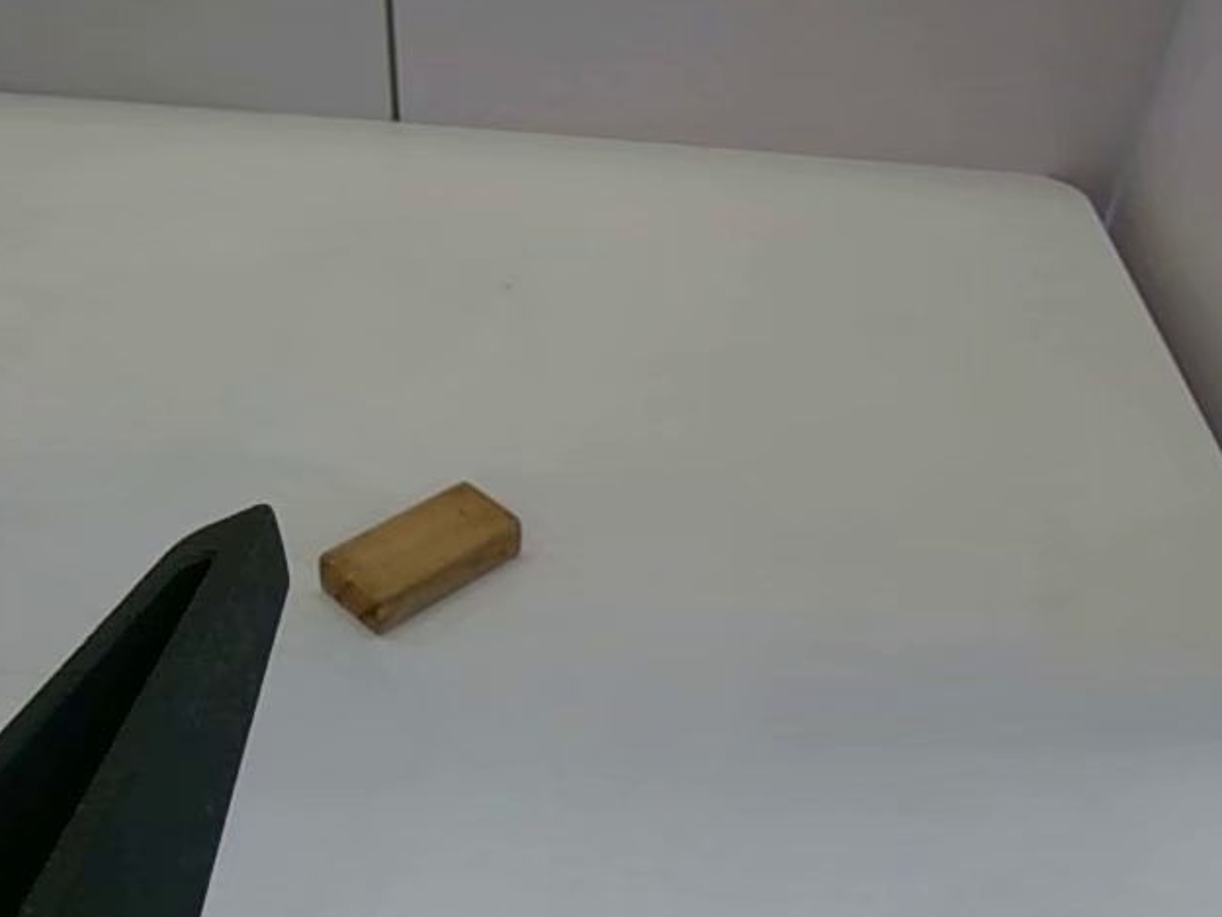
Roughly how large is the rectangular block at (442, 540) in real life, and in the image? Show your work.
Physical size ≈ 6.2 cm
Endpoints: (338, 601), (501, 507)
Size in pixels = √((501 − 338)² + (601 − 507)²) = 188 px
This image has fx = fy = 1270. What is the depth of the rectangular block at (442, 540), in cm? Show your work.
Distance from the camera = focal length × physical size / size in pixels = 1270 × 6.2 / 188 = 41.9 cm
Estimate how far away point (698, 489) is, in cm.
45.4
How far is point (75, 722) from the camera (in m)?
0.093
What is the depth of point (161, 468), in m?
0.441
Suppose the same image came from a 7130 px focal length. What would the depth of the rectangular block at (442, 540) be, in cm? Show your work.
Distance from the camera = focal length × physical size / size in pixels = 7130 × 6.2 / 188 = 235.1 cm
